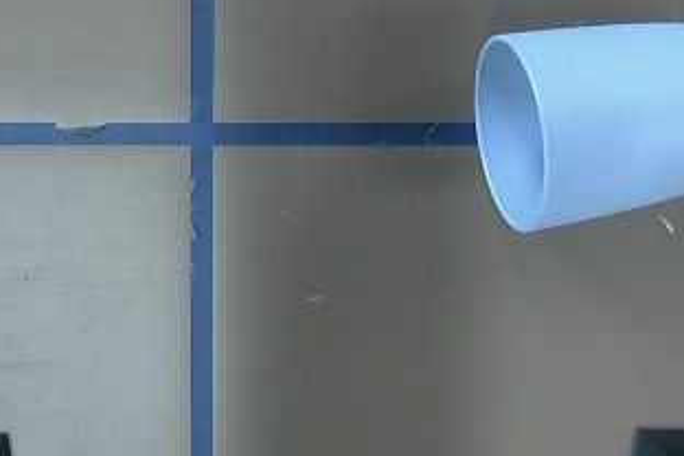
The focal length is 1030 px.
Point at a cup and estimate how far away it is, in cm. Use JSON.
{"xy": [634, 126], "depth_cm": 37.7}
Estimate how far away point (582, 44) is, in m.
0.39
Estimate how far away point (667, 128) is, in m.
0.38
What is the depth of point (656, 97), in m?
0.38
